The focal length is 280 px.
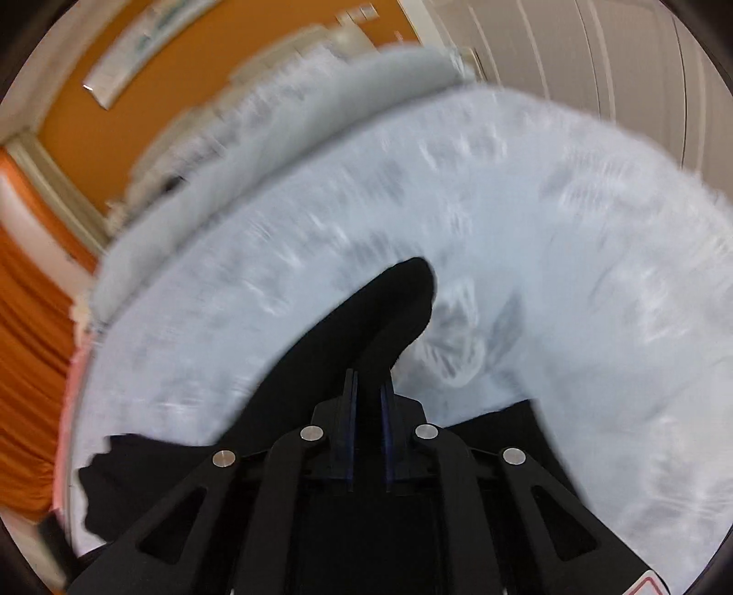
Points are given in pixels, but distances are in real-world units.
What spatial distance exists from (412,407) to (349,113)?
2.198ft

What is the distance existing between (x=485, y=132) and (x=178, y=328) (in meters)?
0.58

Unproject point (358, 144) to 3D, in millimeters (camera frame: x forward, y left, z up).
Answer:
(495, 18, 323)

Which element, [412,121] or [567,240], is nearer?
[567,240]

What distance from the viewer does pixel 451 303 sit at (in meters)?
0.20

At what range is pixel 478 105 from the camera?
0.39 meters

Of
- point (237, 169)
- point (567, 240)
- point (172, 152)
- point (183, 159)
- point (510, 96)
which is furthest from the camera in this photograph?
point (172, 152)

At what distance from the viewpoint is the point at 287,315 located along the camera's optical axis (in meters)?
0.29

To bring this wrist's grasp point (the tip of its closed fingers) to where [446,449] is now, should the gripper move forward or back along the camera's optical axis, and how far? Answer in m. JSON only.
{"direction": "back", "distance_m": 0.057}

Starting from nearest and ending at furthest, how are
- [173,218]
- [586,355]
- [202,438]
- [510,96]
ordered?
1. [586,355]
2. [202,438]
3. [510,96]
4. [173,218]

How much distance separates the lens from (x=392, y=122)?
1.650 feet

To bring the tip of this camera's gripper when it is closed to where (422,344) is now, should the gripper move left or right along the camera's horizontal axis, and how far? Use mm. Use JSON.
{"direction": "right", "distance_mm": 37}

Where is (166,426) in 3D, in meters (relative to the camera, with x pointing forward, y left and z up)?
(0.290, 0.273, -0.159)

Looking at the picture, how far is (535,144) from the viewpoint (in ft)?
0.86

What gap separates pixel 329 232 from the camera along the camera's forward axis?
0.34 metres

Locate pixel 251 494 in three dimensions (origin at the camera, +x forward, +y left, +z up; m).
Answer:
(0.065, 0.034, -0.054)

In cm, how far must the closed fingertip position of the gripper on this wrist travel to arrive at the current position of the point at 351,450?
5.1

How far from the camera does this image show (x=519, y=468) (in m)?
0.06

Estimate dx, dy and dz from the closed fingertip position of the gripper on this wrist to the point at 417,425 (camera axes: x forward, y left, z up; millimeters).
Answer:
(-41, -15, -2)

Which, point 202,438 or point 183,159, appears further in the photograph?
point 183,159

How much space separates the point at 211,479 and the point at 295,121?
0.72m

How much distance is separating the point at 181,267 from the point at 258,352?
51.9cm

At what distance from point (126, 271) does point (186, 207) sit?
0.43 meters

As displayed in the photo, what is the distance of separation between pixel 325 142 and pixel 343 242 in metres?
0.44

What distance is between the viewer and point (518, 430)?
0.12 meters

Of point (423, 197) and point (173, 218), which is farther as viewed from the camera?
point (173, 218)

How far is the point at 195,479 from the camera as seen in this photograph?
0.06 metres
